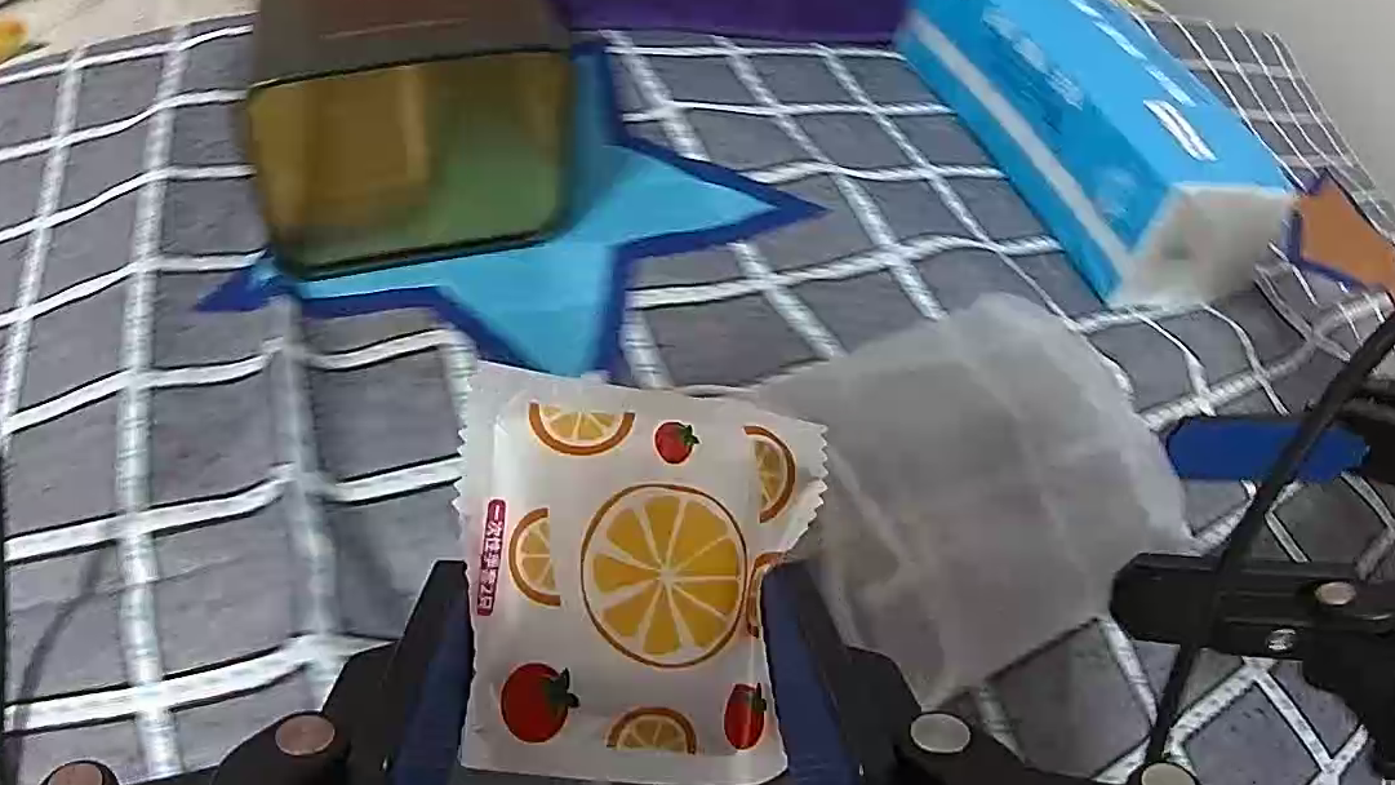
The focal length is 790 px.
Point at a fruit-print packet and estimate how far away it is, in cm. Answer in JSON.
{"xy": [621, 519], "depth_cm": 12.0}
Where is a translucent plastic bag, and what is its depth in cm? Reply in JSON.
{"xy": [994, 473], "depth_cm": 17.7}
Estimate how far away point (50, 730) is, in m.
0.12
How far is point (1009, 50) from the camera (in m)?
0.24
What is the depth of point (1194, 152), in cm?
18.9
